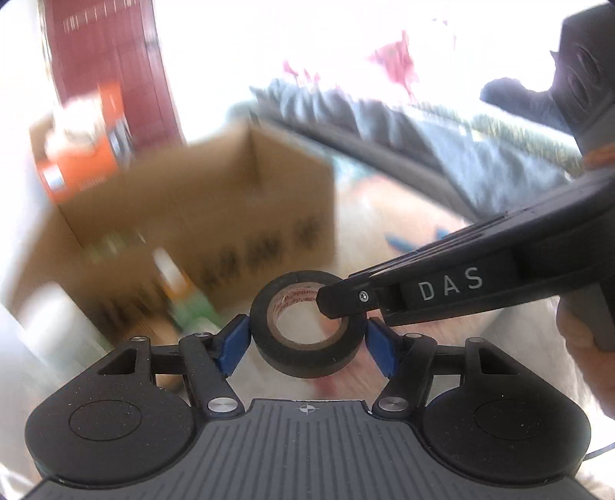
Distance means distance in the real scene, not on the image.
The vector from the spot at pixel x=488, y=397 to the spot at pixel x=507, y=266 has a length of 3 centimetres.
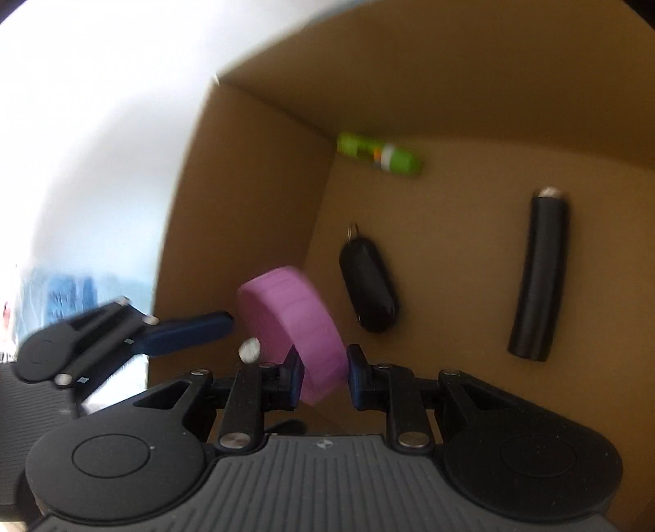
The vector from the spot at pixel x=221, y=224 to the spot at pixel x=374, y=495 has a length of 16 centimetres.
